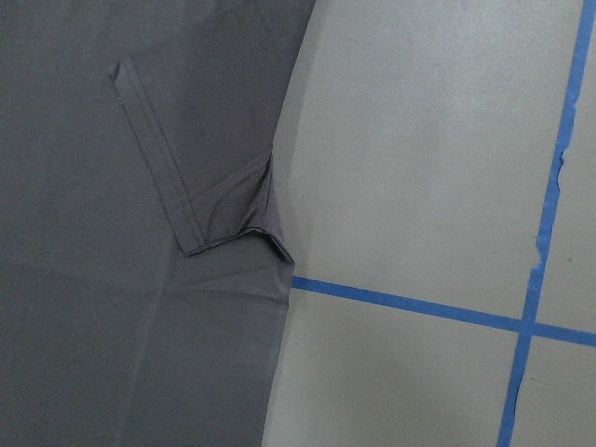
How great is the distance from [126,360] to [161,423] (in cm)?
6.0

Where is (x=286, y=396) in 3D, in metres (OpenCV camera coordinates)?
(-0.010, 0.142, 0.351)

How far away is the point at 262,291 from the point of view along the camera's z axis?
1.157 ft

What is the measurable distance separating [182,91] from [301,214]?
0.143m

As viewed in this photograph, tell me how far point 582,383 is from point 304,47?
1.114ft

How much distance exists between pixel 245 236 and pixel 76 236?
147 millimetres

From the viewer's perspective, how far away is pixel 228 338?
13.97 inches

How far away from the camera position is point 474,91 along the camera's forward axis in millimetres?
336

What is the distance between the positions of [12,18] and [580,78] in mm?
477

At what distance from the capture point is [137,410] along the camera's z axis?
1.191 feet

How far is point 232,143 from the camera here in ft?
1.170

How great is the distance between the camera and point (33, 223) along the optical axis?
375mm

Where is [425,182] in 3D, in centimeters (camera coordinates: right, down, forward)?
(9.9, -3.2, 33.9)

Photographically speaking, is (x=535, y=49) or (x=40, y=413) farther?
(x=40, y=413)

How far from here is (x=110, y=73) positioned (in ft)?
1.208

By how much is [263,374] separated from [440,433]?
0.147m

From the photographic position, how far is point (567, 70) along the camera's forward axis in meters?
0.328

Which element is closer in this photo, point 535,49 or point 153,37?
point 535,49

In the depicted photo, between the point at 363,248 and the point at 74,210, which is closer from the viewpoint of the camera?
the point at 363,248

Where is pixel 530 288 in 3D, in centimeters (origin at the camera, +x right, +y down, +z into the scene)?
(17.7, 5.1, 33.0)

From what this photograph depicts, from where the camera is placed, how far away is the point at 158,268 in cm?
36.1
